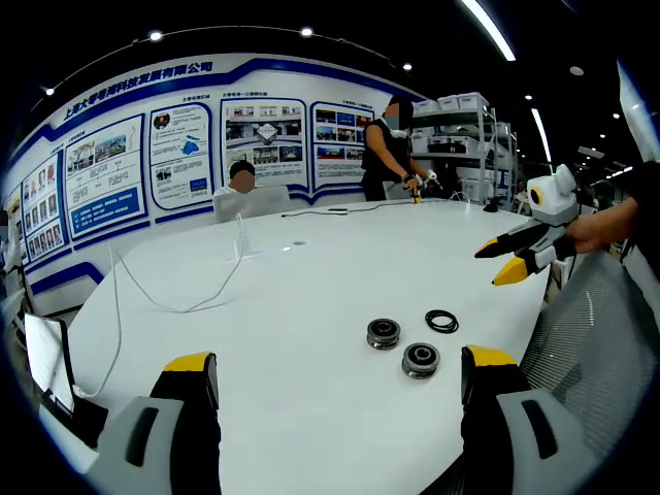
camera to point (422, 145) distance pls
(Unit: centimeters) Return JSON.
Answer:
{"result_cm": 249.4}
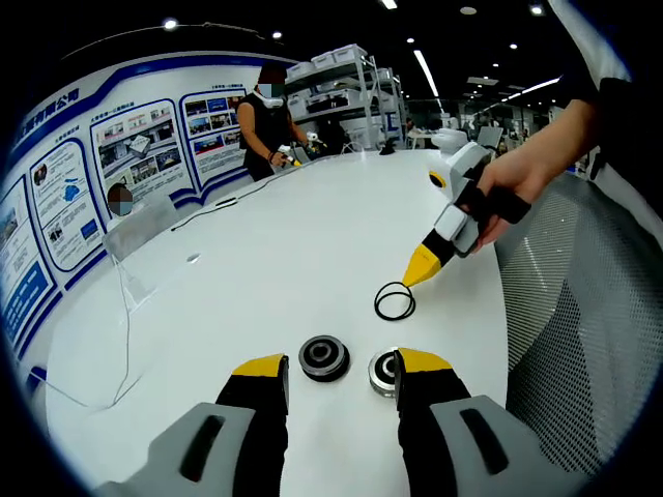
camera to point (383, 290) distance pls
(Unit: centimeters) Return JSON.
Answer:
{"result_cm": 26.4}
